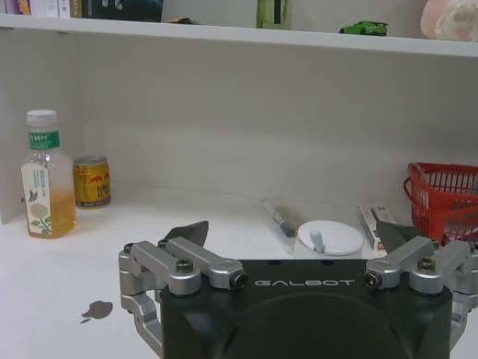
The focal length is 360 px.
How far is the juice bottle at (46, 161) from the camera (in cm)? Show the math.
True span ≈ 20.6 cm
Opposite edges: (42, 109), (52, 238)
Span in pixels = √((52 − 42)² + (238 − 109)²) = 129 px
Depth = focal length × true span / span in pixels = 360 × 20.6 / 129 = 57.5 cm
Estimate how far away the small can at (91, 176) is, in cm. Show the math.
True span ≈ 10.2 cm
Opposite edges: (90, 155), (93, 208)
Span in pixels = √((93 − 90)² + (208 − 155)²) = 53 px
Depth = focal length × true span / span in pixels = 360 × 10.2 / 53 = 69.3 cm
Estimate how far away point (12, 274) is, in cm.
47.3
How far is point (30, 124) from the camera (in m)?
0.55
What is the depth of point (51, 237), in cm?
58.1
